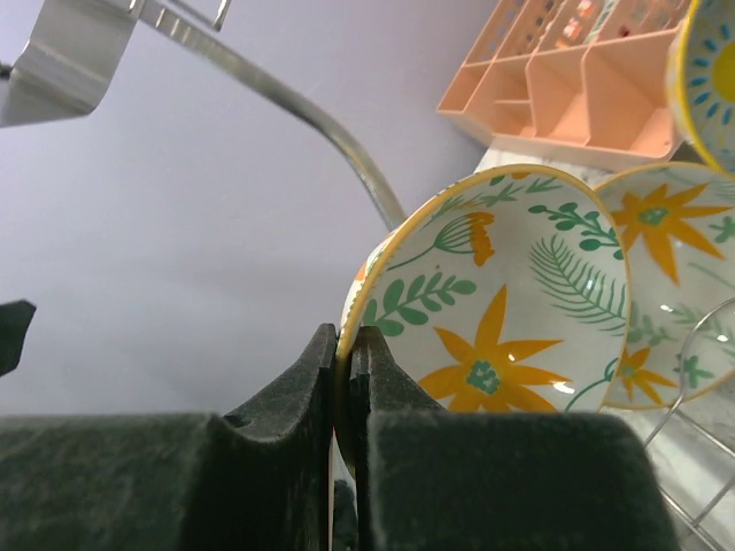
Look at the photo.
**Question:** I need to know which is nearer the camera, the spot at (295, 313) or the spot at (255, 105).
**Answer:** Should be the spot at (255, 105).

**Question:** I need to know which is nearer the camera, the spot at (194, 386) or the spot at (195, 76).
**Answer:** Should be the spot at (195, 76).

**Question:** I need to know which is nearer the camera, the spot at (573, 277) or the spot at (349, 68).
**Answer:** Should be the spot at (573, 277).

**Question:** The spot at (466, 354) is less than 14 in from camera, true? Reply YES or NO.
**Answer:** YES

